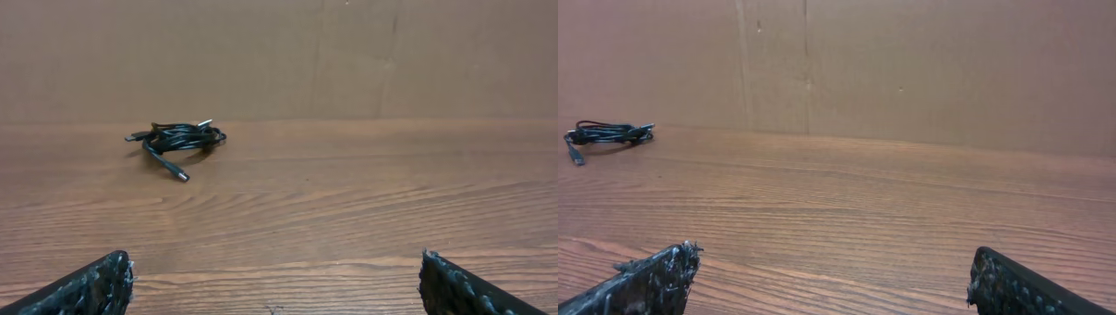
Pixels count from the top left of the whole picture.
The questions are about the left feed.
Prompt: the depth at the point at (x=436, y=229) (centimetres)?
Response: Seen from the camera, the point at (x=436, y=229) lies at a depth of 35.1 centimetres.

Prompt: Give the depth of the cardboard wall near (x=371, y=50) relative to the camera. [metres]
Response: The distance between the lens and the cardboard wall near (x=371, y=50) is 0.580 metres.

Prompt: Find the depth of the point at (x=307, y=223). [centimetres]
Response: Seen from the camera, the point at (x=307, y=223) lies at a depth of 35.3 centimetres.

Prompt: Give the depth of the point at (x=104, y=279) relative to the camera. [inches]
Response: The point at (x=104, y=279) has a depth from the camera of 3.2 inches.

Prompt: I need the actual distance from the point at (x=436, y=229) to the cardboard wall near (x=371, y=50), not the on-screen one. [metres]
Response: Taking depth into account, the point at (x=436, y=229) and the cardboard wall near (x=371, y=50) are 0.369 metres apart.

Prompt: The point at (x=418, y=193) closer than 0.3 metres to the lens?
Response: no

